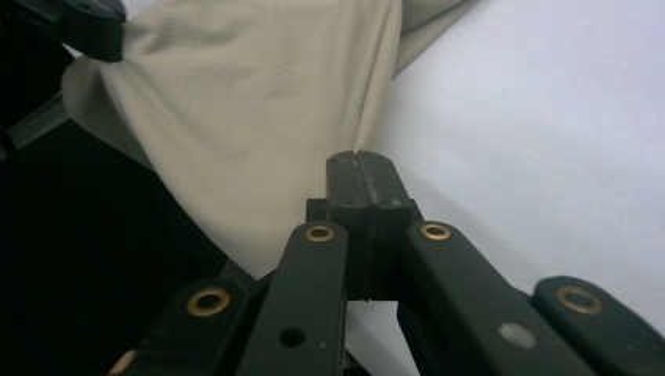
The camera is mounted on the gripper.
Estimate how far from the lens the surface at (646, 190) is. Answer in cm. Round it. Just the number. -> 11
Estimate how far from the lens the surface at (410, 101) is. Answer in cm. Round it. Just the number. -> 15
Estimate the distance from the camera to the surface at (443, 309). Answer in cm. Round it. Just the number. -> 6
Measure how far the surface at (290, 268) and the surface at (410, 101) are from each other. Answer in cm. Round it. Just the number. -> 11
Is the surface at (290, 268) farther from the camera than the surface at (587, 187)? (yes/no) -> no
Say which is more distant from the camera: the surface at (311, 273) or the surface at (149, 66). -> surface at (149, 66)
